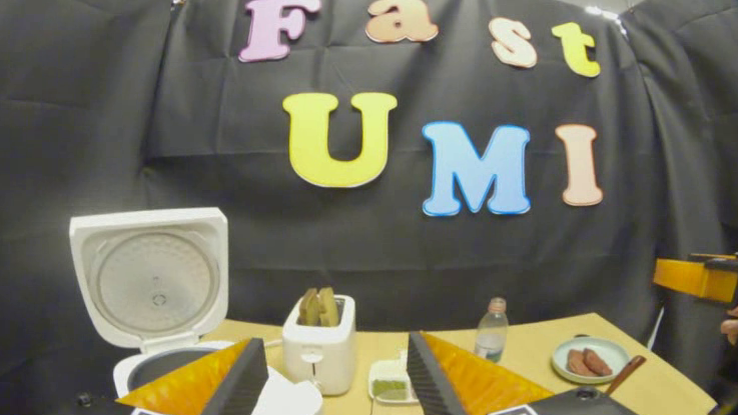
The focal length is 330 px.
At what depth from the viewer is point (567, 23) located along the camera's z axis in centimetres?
83.8

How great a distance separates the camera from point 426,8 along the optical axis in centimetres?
89.5

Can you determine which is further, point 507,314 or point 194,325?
point 507,314

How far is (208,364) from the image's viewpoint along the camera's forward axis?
0.347 feet

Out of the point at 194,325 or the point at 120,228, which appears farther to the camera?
the point at 194,325

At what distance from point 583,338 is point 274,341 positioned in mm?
848

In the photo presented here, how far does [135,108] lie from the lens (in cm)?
82.2

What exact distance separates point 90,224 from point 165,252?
0.13 m

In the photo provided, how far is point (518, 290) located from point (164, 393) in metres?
1.05

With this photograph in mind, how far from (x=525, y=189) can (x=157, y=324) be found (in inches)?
40.07

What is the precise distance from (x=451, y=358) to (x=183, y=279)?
1.551 feet

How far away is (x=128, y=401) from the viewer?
0.207 ft

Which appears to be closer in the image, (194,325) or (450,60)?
(194,325)

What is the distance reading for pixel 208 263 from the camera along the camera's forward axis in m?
0.47

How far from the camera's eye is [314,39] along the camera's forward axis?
3.006 ft

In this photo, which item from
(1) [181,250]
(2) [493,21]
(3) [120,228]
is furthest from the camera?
(2) [493,21]

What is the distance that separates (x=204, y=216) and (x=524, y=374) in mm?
754

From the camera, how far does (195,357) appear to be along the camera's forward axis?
17.17 inches

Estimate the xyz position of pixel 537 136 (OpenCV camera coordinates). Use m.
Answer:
(0.544, -0.251, 0.899)

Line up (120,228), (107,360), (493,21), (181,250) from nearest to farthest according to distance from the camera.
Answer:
(120,228), (181,250), (107,360), (493,21)

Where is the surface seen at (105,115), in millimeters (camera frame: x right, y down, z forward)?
(-812, -330, 705)

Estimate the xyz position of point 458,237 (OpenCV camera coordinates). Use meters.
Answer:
(0.271, 0.103, 0.937)

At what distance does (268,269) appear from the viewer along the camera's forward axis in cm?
94.2
